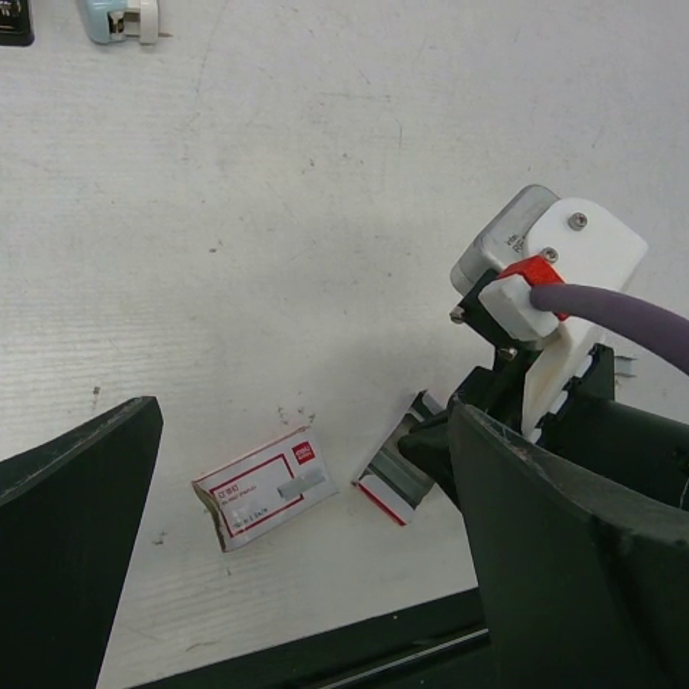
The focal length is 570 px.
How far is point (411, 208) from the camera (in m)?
0.362
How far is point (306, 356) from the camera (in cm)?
32.1
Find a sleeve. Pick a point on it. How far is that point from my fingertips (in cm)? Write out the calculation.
Where the fingertips would meet: pixel (302, 416), depth: about 14.9 cm
Sleeve: pixel (264, 490), depth: about 29.0 cm
Ahead = object depth - fingertip depth = 29.0 - 14.9 = 14.1 cm
Right of the fingertips: about -2.4 cm
Down from the fingertips: about 5.4 cm
Distance = sqrt(ahead^2 + right^2 + down^2) = sqrt(14.1^2 + (-2.4)^2 + 5.4^2) = 15.3 cm
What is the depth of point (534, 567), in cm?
8.9
